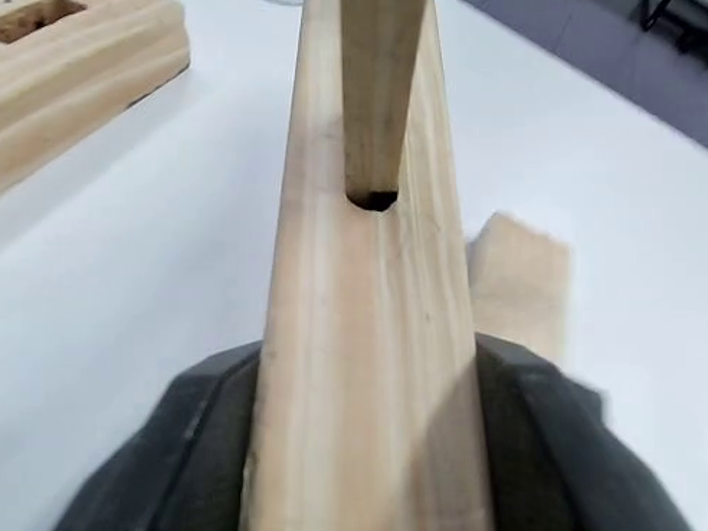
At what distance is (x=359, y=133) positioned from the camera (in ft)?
0.27

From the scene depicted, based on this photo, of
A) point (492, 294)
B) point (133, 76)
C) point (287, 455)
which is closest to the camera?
point (287, 455)

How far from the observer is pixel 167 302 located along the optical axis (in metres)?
0.15

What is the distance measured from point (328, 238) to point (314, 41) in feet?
0.24

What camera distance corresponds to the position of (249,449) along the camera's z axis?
7.4 centimetres

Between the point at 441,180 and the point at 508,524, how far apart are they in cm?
7.5

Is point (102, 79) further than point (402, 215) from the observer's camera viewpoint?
Yes

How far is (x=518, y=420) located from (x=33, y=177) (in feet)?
0.59

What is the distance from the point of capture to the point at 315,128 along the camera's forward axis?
113 millimetres

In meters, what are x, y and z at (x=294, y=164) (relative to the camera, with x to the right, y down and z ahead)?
(-0.014, -0.024, 0.107)

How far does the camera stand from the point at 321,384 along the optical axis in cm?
7.6

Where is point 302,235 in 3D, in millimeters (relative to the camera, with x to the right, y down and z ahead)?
(-11, -6, 95)

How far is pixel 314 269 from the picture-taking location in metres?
0.09

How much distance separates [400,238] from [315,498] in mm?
54

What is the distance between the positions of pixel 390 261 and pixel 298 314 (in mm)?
22

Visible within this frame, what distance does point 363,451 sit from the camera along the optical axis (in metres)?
0.07

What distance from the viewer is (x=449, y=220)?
3.99 inches

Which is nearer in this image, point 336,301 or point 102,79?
point 336,301

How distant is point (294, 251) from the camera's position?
0.308 feet

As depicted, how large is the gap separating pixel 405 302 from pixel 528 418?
33 millimetres

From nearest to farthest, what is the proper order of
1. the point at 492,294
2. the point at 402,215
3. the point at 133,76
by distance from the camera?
the point at 402,215
the point at 492,294
the point at 133,76

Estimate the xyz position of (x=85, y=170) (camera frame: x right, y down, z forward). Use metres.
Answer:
(-0.100, -0.035, 0.174)

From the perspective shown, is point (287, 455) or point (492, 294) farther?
point (492, 294)
